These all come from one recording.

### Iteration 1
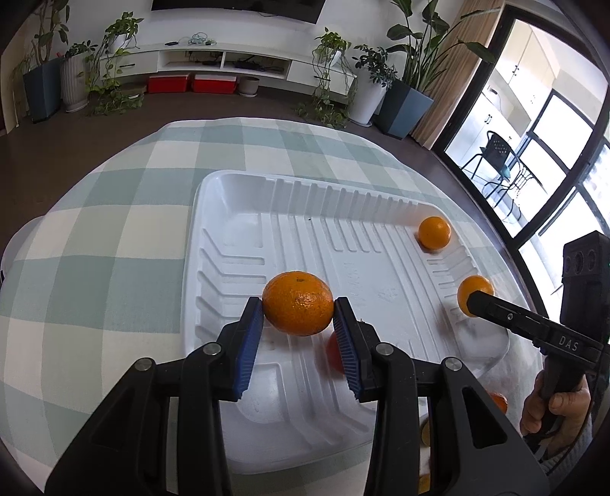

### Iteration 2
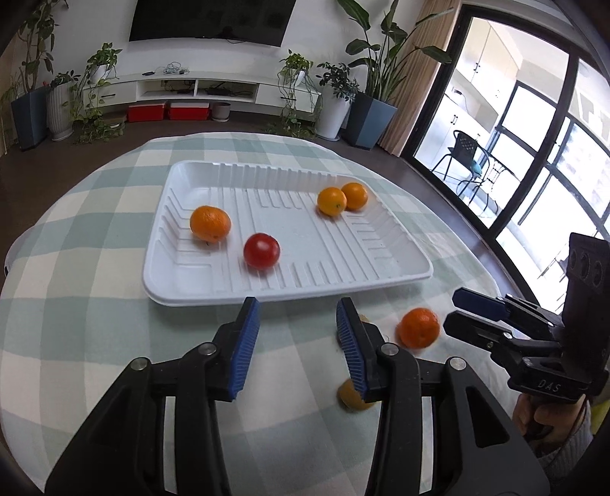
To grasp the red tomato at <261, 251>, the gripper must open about 3.0 cm.
